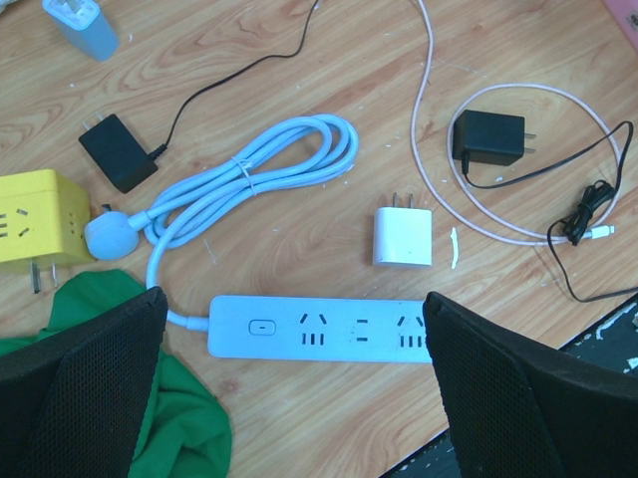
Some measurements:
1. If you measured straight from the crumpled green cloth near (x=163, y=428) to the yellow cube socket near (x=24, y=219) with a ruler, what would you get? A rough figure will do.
From the crumpled green cloth near (x=163, y=428) to the yellow cube socket near (x=24, y=219) it is 17 cm.
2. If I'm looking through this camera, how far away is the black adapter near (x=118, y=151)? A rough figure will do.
The black adapter near (x=118, y=151) lies at roughly 32 cm from the camera.
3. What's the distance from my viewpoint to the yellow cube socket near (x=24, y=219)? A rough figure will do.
The yellow cube socket near (x=24, y=219) is at a depth of 27 cm.
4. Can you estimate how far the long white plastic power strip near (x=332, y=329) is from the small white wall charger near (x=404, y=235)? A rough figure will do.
Measured point to point, the small white wall charger near (x=404, y=235) and the long white plastic power strip near (x=332, y=329) are 9 cm apart.
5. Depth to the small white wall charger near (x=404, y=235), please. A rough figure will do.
The range from the camera to the small white wall charger near (x=404, y=235) is 32 cm.
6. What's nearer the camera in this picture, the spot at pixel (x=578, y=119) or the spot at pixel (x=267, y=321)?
In the comparison between the spot at pixel (x=578, y=119) and the spot at pixel (x=267, y=321), the closer to the camera is the spot at pixel (x=267, y=321).
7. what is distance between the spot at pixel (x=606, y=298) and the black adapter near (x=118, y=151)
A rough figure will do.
The spot at pixel (x=606, y=298) and the black adapter near (x=118, y=151) sit about 40 cm from each other.
